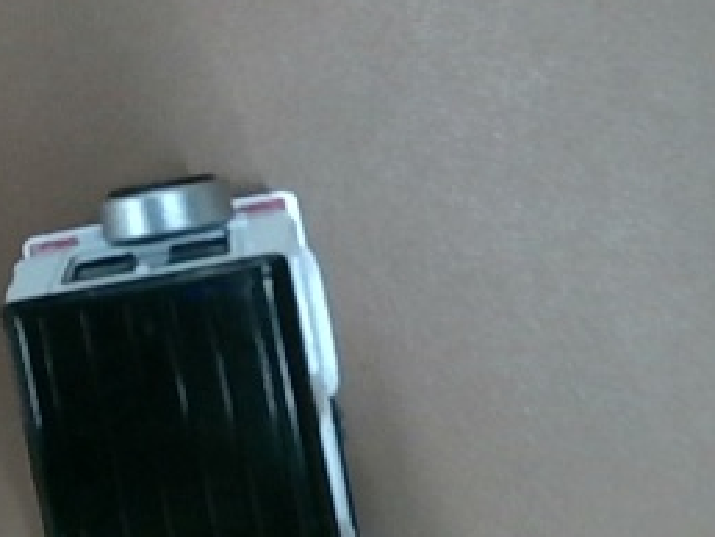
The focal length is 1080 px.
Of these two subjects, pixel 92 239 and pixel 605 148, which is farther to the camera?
pixel 605 148

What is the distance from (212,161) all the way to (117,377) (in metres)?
0.06

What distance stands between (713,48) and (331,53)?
2.87 inches

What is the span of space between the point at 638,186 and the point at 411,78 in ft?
0.16

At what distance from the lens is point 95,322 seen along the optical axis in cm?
15.6

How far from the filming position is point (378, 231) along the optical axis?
0.679 ft

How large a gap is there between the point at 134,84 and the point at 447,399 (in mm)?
85

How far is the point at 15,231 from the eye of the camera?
199mm

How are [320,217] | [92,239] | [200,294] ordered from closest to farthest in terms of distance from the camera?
[200,294] → [92,239] → [320,217]

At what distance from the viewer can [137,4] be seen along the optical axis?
0.645 ft

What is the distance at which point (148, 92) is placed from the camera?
199mm

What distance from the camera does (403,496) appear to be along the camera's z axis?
8.43 inches

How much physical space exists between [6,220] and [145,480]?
6.6cm

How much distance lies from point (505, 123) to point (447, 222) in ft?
0.07

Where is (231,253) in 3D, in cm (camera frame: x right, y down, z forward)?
(-1.9, -0.2, 16.1)

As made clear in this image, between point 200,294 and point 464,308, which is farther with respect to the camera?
point 464,308

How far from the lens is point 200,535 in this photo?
16.2 centimetres

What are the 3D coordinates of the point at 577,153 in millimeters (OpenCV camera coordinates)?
(42, -22, 209)

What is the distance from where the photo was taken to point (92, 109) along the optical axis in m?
0.20

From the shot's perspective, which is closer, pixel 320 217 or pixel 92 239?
pixel 92 239

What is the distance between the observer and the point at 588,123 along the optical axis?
8.22 inches

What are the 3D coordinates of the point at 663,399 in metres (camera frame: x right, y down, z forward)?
(0.058, 0.025, 0.217)

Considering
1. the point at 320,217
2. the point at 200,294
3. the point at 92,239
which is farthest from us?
the point at 320,217
